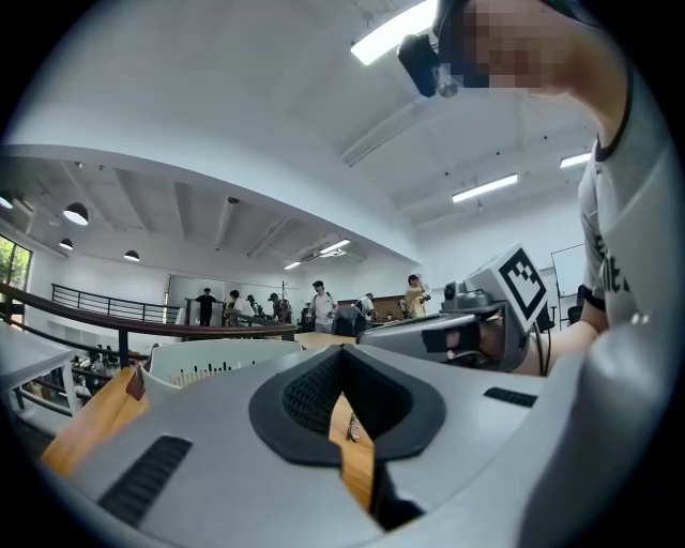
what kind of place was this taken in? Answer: it's a big indoor room with white walls and a high white ceiling, with several people in the background.
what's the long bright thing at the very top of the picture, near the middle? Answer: a ceiling light
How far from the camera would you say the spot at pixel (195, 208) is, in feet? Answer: 10.9
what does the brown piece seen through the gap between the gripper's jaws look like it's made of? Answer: it looks like it's made of wood.
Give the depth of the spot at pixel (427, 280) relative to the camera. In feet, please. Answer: 12.6
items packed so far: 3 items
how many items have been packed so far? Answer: 3 items have been packed so far.
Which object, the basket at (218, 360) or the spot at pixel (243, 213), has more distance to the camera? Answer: spot at pixel (243, 213)
